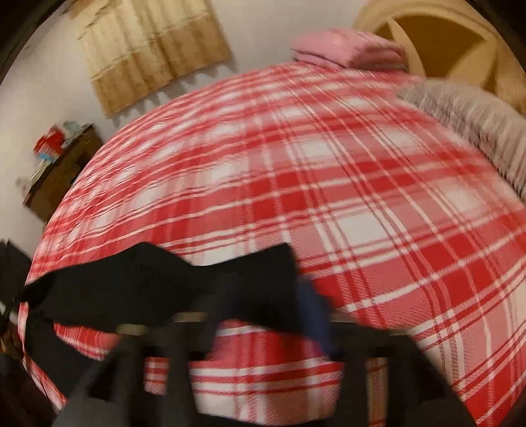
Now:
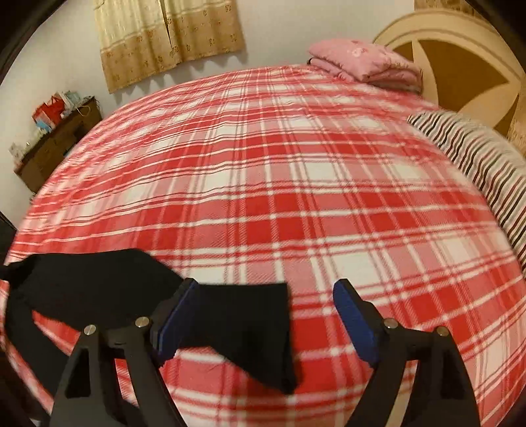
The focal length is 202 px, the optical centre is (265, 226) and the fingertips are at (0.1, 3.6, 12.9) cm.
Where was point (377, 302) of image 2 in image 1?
[388, 255]
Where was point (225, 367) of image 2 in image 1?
[239, 338]
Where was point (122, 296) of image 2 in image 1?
[139, 289]
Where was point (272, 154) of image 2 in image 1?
[269, 143]
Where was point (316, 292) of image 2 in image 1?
[324, 254]
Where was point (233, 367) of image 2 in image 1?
[247, 337]
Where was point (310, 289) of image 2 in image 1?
[318, 252]
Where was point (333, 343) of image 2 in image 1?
[347, 298]
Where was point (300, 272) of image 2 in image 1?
[307, 237]
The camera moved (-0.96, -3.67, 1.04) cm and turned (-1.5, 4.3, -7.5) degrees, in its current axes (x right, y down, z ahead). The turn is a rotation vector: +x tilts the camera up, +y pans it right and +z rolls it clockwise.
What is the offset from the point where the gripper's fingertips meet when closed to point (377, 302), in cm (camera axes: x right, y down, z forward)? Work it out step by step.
Match in image 1: (388, 255)
Lens distortion: too large to triangulate
Depth: about 16.9 cm
Right of the camera: about 11.2 cm
Down from the camera: about 7.6 cm
From the fingertips = (right, down, depth) - fingertips = (11.2, 7.6, 16.9) - (0.1, 3.6, 12.9) = (11.1, 4.0, 4.0) cm
If I closed now, would that point be between the fingertips? no
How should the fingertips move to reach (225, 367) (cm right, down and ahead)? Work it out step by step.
Match in image 1: (239, 338)
Lens distortion: too large to triangulate
Depth: about 14.7 cm
Right of the camera: about -3.6 cm
Down from the camera: about 12.7 cm
From the fingertips = (right, down, depth) - fingertips = (-3.6, 12.7, 14.7) - (0.1, 3.6, 12.9) = (-3.7, 9.1, 1.8) cm
If I closed now, would that point be between the fingertips? no
